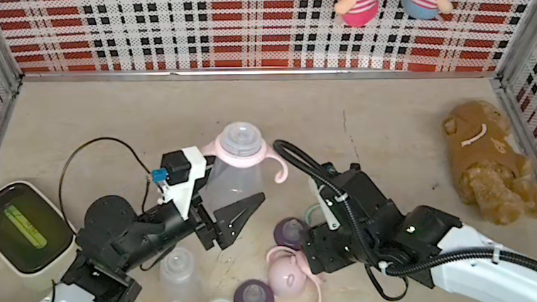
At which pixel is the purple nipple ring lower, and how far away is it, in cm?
(254, 298), 87.5 cm
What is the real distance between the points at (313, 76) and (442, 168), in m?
0.392
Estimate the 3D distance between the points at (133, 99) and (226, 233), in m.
0.636
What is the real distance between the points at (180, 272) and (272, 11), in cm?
63.4
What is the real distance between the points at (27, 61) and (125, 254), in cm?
80.0
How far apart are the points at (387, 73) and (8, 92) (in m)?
0.929
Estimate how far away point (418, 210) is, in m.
0.617
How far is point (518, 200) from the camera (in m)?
0.885
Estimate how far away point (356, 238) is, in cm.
62.3
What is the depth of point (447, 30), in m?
1.204
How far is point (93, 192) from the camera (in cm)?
103.8
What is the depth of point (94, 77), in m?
1.288
